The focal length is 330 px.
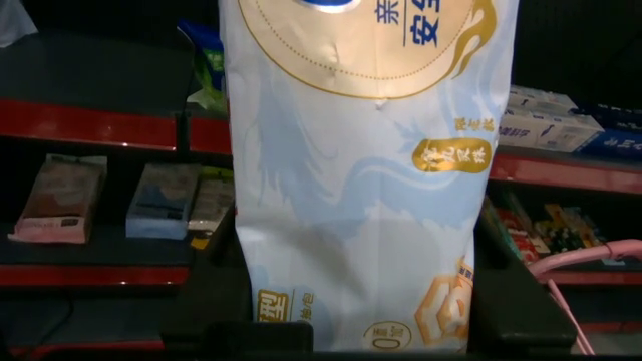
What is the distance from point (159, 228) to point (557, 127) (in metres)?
0.743

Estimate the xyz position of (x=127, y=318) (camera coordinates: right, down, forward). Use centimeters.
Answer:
(-55.1, 39.8, 98.7)

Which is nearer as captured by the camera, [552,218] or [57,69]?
[57,69]

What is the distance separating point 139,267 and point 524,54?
3.085ft

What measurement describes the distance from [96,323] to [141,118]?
86.3 centimetres

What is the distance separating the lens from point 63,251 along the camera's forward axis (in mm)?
659

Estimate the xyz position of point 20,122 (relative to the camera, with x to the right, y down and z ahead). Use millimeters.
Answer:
(-319, -67, 364)

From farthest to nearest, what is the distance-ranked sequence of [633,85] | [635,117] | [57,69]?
[633,85], [635,117], [57,69]

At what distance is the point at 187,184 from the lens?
2.523ft

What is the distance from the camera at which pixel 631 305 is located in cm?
120.2

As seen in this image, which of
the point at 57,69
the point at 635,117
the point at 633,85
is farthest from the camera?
the point at 633,85

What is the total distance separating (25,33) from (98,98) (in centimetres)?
14.6

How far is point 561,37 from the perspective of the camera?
70.2cm

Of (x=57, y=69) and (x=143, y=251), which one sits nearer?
(x=57, y=69)

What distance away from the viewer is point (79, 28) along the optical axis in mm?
448

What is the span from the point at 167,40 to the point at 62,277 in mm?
519

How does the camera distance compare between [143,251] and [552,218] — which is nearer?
[143,251]

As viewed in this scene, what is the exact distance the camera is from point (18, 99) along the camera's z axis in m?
0.358

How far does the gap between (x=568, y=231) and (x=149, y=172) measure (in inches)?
45.74

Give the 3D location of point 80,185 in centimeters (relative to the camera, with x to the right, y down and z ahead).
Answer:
(-49.4, 0.2, 70.5)

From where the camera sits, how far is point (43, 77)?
1.255 feet

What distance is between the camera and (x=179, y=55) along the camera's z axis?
0.464 m

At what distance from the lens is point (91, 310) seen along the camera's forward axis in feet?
3.202
